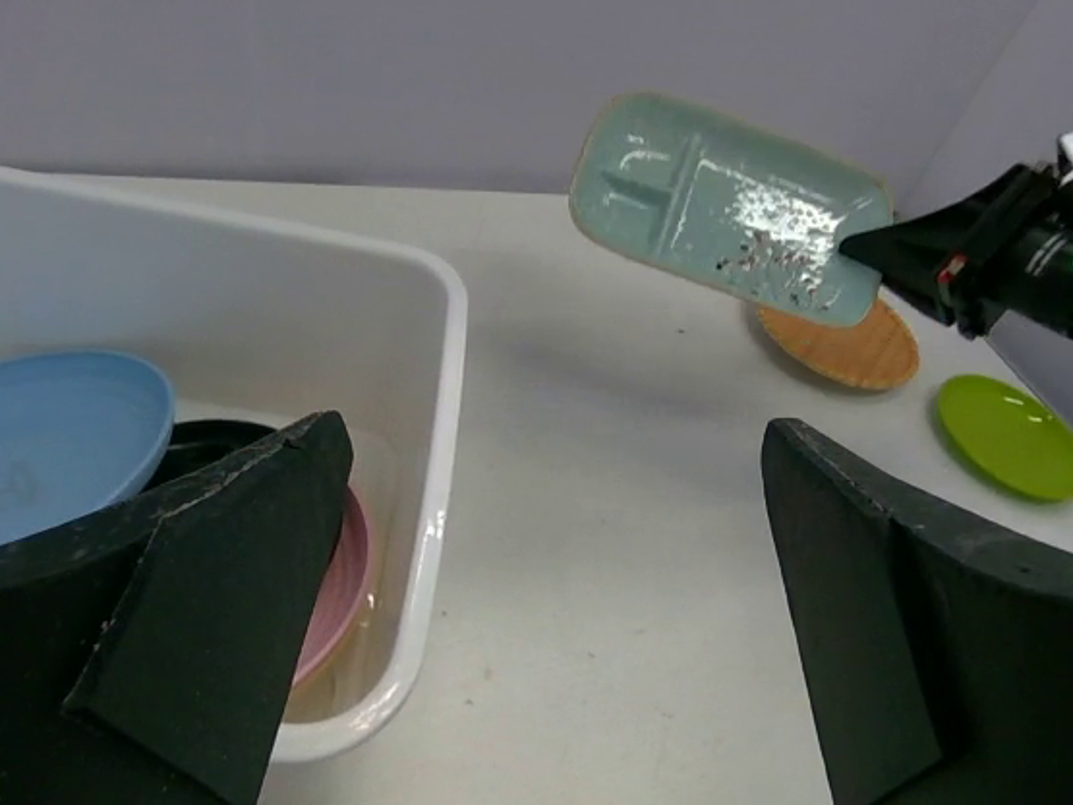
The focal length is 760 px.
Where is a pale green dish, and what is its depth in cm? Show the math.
Location: (720, 206)
Edges: (582, 152), (838, 245)
Size in the image = sqrt((838 - 582)^2 + (245 - 152)^2) = 272 px
Real size: about 18.1 cm
Distance = focal length * real size / size in the image = 760 * 18.1 / 272 = 50.6 cm
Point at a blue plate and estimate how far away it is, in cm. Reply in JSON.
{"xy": [62, 438], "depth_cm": 39.9}
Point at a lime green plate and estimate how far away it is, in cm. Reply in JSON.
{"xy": [1014, 434], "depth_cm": 72.7}
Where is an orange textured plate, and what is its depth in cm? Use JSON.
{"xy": [840, 343], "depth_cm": 75.5}
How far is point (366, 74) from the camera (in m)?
0.674
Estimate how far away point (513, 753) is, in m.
0.415
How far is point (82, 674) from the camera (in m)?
0.073
